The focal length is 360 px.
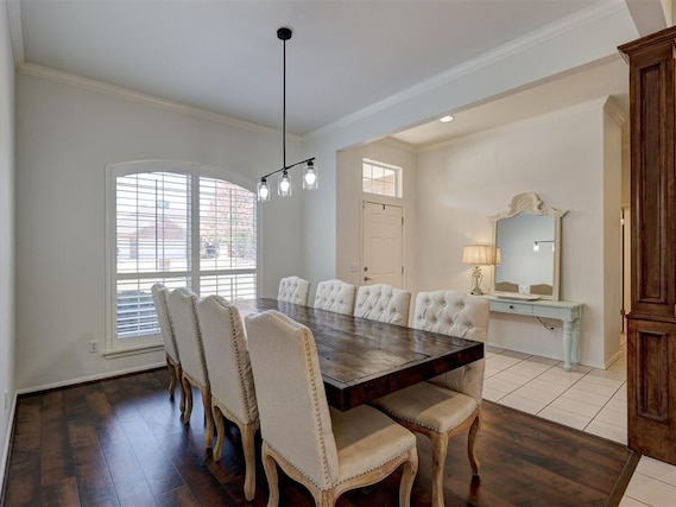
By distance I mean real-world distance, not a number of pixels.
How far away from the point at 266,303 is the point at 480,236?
3170mm

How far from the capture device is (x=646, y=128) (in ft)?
7.90

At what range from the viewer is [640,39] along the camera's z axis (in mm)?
2335

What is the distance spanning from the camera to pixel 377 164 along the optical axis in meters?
5.42

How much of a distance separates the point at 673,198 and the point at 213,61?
353 cm

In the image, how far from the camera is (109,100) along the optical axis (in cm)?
360

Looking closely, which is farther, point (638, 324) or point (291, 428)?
point (638, 324)

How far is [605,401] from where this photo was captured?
10.6 ft

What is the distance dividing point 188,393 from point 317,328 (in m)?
1.17

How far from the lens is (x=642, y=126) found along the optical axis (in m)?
2.42

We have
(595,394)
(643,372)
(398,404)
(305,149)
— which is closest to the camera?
(398,404)

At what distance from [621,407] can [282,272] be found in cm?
378

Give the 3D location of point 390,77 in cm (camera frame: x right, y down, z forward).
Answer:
(50, -169, 349)

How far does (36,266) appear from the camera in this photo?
3185mm

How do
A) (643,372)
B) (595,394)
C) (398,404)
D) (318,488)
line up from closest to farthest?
(318,488)
(398,404)
(643,372)
(595,394)

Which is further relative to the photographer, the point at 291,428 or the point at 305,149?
the point at 305,149

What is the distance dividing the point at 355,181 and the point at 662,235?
332cm

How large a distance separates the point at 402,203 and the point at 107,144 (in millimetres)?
3981

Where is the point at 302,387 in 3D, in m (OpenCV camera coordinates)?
(-0.14, 0.52, 1.40)

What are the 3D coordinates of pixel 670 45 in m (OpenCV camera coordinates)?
(2.03, -1.27, 2.29)

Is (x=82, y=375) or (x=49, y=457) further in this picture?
(x=82, y=375)

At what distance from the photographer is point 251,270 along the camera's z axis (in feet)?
15.3

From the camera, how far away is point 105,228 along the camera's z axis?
3.56m
